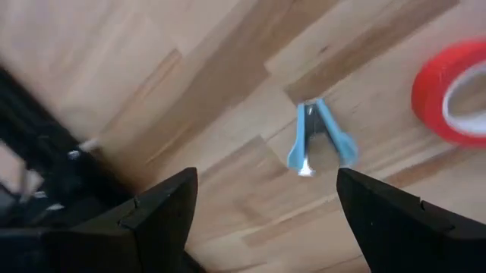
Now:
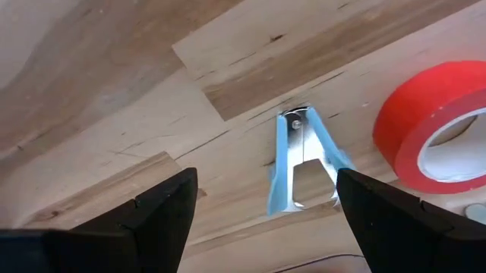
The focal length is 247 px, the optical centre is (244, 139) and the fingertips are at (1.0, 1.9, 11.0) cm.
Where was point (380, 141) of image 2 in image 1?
[414, 108]
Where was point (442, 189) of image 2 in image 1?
[475, 143]
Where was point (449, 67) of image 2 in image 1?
[454, 46]
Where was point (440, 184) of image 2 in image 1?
[472, 140]
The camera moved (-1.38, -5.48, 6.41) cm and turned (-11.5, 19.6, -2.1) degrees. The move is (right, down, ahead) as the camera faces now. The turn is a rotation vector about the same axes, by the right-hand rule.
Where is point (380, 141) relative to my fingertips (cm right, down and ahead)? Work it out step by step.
In image 1: (414, 108)
Lens distortion: small
Without the rotation = (414, 108) rotated by (11.5, -19.6, 2.1) degrees = (316, 68)
Disparity in y = 68 − 141 = -73 px
Pixels from centre = 68 − 139 = -71 px
Depth = (focal length × move down − pixels from centre × move ahead) ÷ disparity = (247 × (-5.48) − (-71) × 6.41) ÷ (-73) = (-1353.56 − (-455.11)) ÷ (-73) = -898.45 ÷ (-73) = 12.3 cm
Right of the camera = (x − centre x) × depth ÷ focal length = (380 − 244) × 12.3 ÷ 247 = 6.8 cm
Down from the camera = (y − centre y) × depth ÷ focal length = (141 − 139) × 12.3 ÷ 247 = 0.1 cm
Offset = (right, down, depth) − fingertips = (6.8, 0.1, 12.3) − (1.0, 1.9, 11.0) = (5.8, -1.8, 1.3) cm
Would closing now pinch that exact spot? no
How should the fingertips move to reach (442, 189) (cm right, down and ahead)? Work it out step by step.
In image 1: (475, 143)
Lens distortion: small
Without the rotation = (475, 143) rotated by (11.5, -19.6, 2.1) degrees = (354, 102)
Disparity in x = 354 − 442 = -88 px
Pixels from centre = 354 − 244 = 110 px
Depth = (focal length × move right − pixels from centre × move ahead) ÷ disparity = (247 × (-1.38) − 110 × 6.41) ÷ (-88) = (-340.86 − 705.1) ÷ (-88) = -1045.96 ÷ (-88) = 11.9 cm
Right of the camera ≈ 9.7 cm
Down from the camera ≈ 2.5 cm
Offset = (right, down, depth) − fingertips = (9.7, 2.5, 11.9) − (1.0, 1.9, 11.0) = (8.7, 0.6, 0.9) cm
Would closing now pinch that exact spot? no
